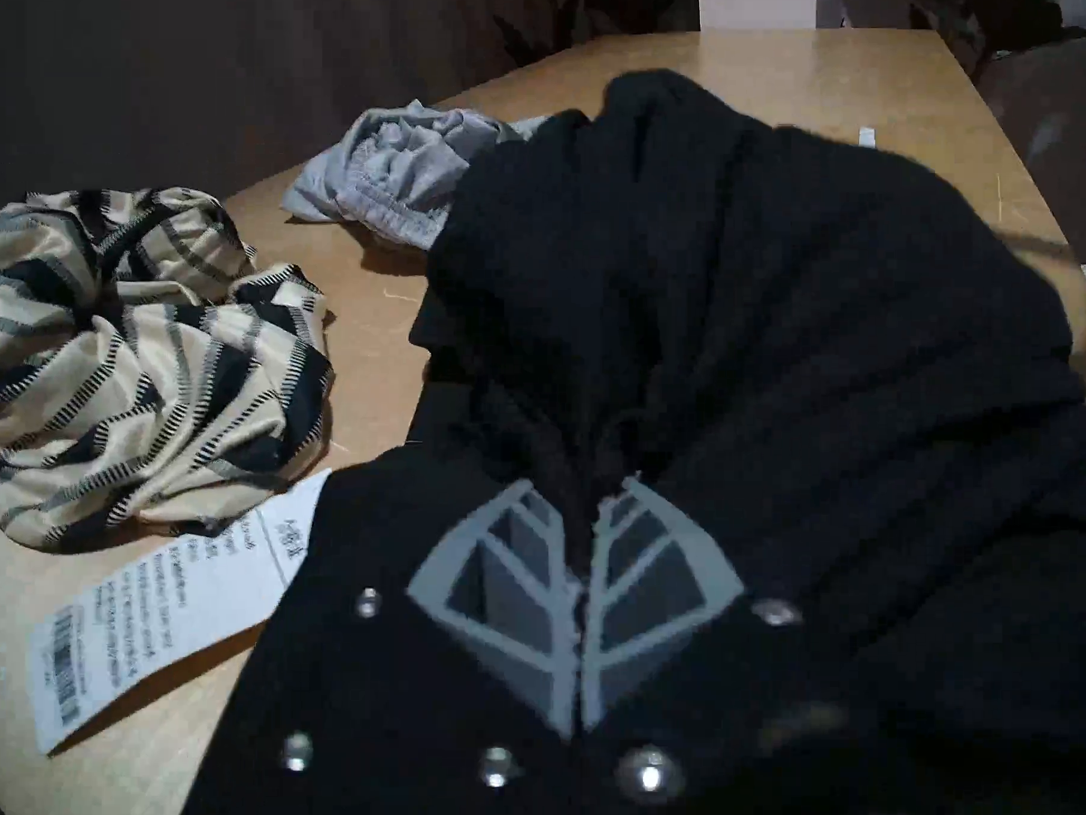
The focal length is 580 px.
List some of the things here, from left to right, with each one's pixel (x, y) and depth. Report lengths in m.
white paper tag: [190, 594], 0.146 m
gray cloth garment: [396, 173], 0.295 m

